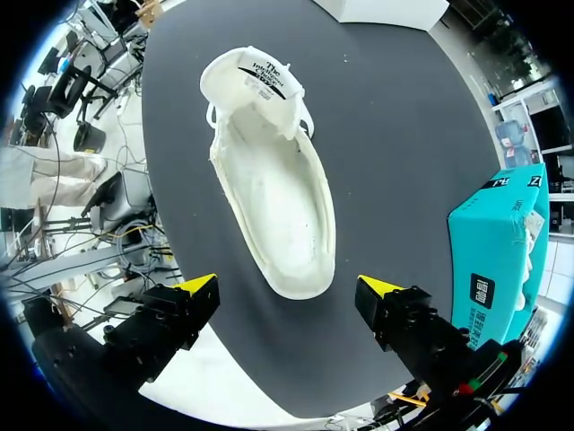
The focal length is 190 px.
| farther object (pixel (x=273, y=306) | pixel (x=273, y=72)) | Pixel (x=273, y=306). |
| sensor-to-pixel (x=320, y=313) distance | 23 cm. |
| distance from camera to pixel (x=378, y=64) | 22 cm. |
